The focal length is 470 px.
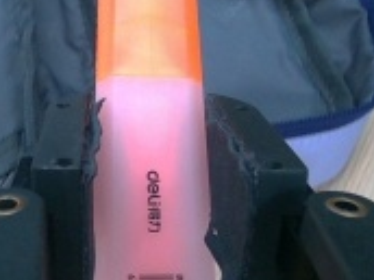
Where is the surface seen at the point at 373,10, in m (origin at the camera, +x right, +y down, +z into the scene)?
(0.081, -0.058, 0.223)

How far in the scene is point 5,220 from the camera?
0.219ft

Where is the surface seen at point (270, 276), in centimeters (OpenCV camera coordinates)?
(1.4, 2.3, 8.3)

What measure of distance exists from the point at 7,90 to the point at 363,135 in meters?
0.155

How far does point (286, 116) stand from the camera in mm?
206

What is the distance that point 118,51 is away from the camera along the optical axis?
0.315 ft

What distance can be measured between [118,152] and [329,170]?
12.3 centimetres

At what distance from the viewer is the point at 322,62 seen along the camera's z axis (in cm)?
22.0

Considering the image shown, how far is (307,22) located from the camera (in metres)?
0.229

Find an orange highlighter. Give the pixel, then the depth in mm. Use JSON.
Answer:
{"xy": [151, 150], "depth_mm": 92}

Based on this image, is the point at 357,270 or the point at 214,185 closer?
the point at 357,270

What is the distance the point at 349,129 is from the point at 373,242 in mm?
113

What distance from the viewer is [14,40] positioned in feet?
0.571

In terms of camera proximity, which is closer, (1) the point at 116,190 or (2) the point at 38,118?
(1) the point at 116,190

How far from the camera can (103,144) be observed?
91 mm

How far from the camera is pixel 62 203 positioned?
0.242 feet

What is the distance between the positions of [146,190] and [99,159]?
0.011 m

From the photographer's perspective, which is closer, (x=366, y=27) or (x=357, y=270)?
(x=357, y=270)
